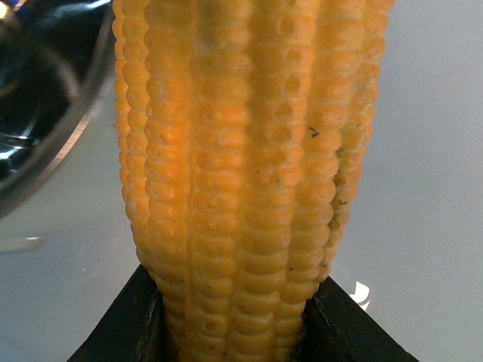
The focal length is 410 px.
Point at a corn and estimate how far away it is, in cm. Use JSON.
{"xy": [250, 26], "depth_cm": 5.7}
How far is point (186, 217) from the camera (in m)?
0.068
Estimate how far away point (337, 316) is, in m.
0.072
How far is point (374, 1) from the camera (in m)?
0.062
